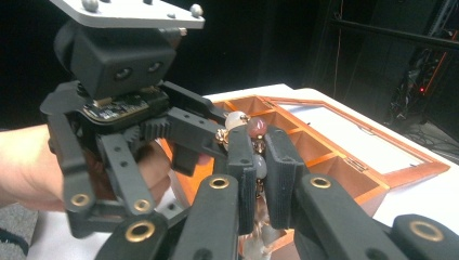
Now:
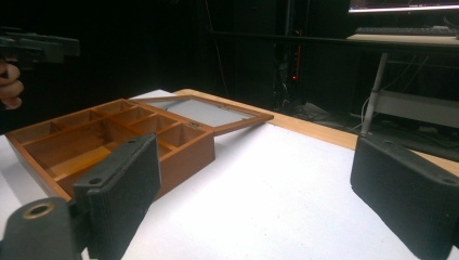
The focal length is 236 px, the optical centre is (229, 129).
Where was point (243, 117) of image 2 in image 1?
[401, 156]
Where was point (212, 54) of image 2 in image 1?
[331, 46]
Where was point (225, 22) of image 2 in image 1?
[361, 11]
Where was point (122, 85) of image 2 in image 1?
[232, 63]
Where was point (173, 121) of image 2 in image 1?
[326, 149]
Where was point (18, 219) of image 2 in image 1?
on the gripper
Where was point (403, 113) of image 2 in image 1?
out of view
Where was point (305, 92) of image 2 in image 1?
[432, 111]
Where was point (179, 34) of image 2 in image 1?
[301, 17]
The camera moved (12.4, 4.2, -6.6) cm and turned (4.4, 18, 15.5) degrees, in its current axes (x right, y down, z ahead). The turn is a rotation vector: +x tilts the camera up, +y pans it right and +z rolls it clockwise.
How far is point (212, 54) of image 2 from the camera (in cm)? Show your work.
Same point in image 1: (331, 46)
Lens distortion: small
Corrected for the turn = (331, 46) rotated by (-4.4, -18, -15.5) degrees = (230, 58)
Shift in x = 230 - 212 = 18 px
Pixels from centre = 230 - 229 = 1 px
Depth = (focal length * move right - pixels from centre * move ahead) / shift = (236 * 12.4 - 1 * (-6.6)) / 18 = (2926.4 - (-6.6)) / 18 = 2933 / 18 = 162.9 cm
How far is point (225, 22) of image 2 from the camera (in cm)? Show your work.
Same point in image 1: (361, 11)
Lens distortion: small
Corrected for the turn = (361, 11) rotated by (-4.4, -18, -15.5) degrees = (246, 25)
Shift in x = 246 - 225 = 21 px
Pixels from centre = 246 - 229 = 17 px
Depth = (focal length * move right - pixels from centre * move ahead) / shift = (236 * 12.4 - 17 * (-6.6)) / 21 = (2926.4 - (-112.2)) / 21 = 3038.6 / 21 = 144.7 cm
